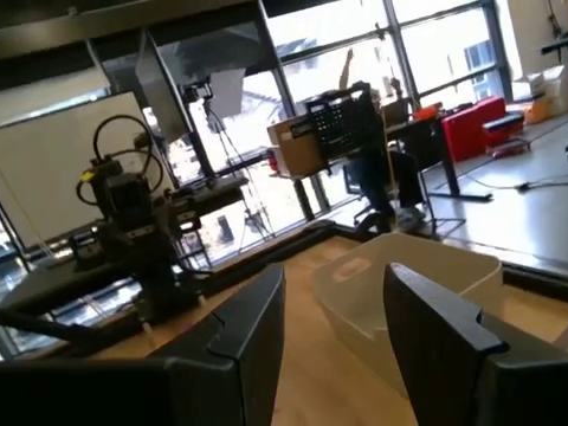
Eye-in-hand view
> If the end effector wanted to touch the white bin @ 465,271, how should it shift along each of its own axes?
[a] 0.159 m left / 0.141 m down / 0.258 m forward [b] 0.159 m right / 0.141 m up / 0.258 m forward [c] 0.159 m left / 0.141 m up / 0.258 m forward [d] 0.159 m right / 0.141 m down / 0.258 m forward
d
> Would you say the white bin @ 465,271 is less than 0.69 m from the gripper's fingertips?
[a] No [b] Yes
b
